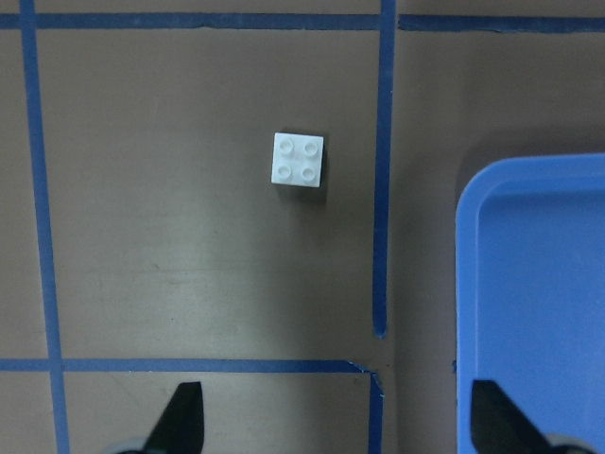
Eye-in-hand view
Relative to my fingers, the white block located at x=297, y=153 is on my left.
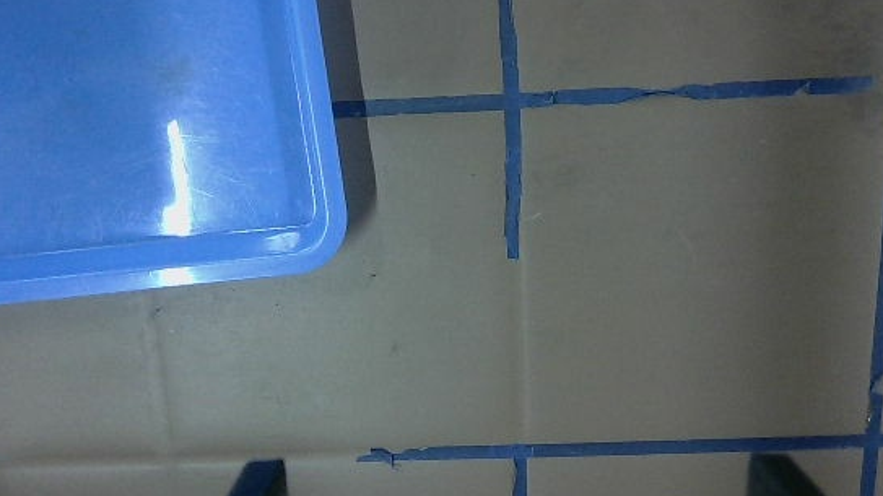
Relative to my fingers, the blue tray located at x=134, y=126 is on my left.
